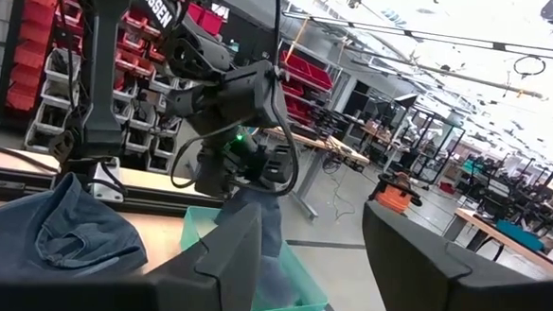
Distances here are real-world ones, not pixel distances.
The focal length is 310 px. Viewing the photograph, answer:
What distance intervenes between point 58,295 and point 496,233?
8.780 ft

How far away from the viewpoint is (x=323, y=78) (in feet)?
17.331

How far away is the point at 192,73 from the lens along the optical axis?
14.77 inches

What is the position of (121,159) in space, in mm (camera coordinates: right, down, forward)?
(-1074, 27, 2133)

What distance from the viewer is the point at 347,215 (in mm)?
3622

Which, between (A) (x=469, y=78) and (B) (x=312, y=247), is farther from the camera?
(A) (x=469, y=78)

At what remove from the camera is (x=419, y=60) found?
5456 millimetres

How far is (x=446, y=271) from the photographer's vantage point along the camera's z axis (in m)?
0.059

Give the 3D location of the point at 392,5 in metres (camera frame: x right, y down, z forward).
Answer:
(1.766, -2.290, 4.665)

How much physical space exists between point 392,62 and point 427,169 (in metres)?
2.050

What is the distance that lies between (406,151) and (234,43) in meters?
3.528

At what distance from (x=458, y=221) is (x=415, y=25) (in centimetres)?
342.2

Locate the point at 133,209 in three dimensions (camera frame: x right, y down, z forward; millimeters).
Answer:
(-277, 105, 594)

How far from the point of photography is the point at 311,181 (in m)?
3.254

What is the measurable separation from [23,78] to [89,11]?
2.210 meters

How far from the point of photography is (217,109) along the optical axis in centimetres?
37.4

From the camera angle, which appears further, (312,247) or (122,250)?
(312,247)

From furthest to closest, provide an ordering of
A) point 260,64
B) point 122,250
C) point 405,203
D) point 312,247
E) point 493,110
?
point 493,110
point 405,203
point 312,247
point 122,250
point 260,64

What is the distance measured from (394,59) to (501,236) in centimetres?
421.4

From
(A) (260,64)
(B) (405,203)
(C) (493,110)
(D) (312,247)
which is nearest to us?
(A) (260,64)

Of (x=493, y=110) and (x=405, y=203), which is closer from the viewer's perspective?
(x=405, y=203)

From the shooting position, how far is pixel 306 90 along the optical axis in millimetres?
5223

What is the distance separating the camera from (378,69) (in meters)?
5.671
